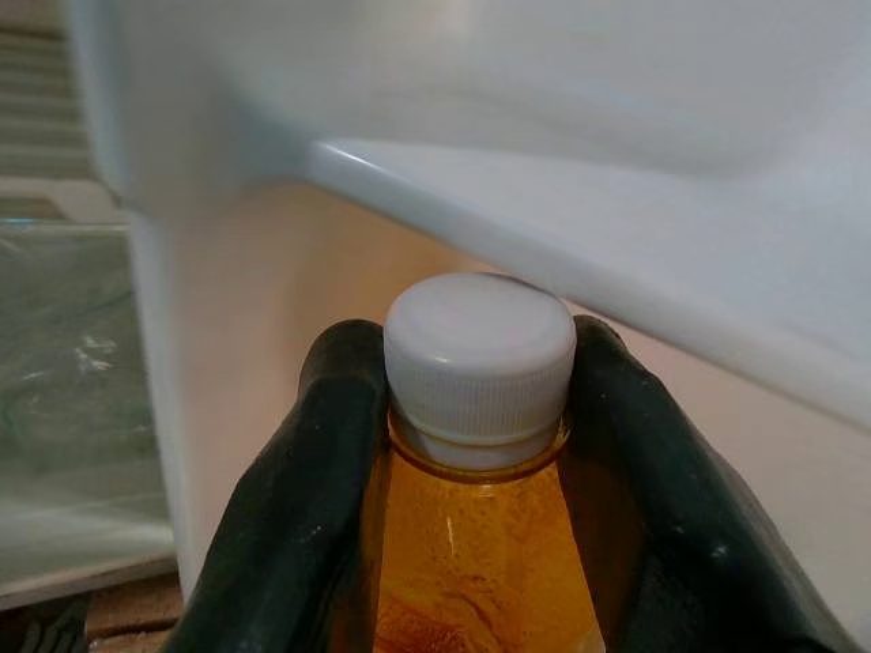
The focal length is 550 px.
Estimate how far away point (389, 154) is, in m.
0.07
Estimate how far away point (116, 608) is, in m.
0.39
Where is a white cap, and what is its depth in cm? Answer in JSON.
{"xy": [479, 346], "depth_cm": 7.2}
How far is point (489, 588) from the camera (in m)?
0.09
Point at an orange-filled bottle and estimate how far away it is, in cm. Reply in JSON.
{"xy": [482, 574], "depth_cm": 8.8}
